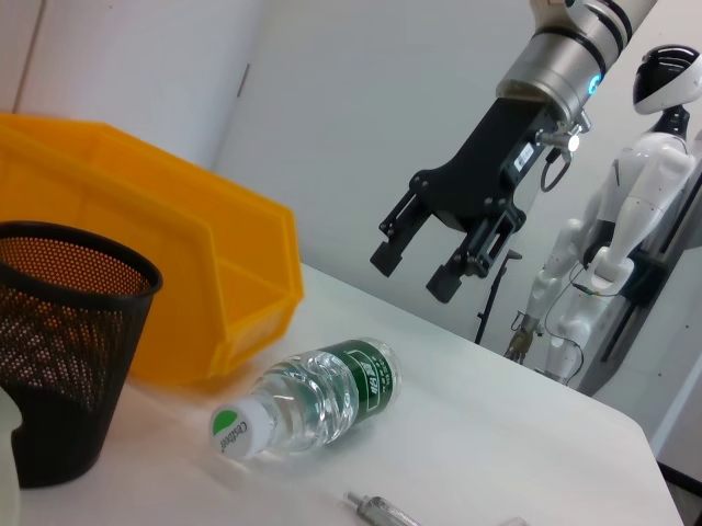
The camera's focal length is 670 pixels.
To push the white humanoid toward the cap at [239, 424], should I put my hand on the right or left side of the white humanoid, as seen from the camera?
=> right
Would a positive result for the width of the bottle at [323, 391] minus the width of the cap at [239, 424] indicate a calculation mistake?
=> no
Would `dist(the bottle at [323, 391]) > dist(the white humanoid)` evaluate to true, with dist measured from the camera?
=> no
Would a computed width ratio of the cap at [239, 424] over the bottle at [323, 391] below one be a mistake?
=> no
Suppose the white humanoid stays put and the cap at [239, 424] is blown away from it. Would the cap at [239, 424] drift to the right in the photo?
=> no
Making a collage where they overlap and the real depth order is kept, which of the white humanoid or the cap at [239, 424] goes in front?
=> the cap
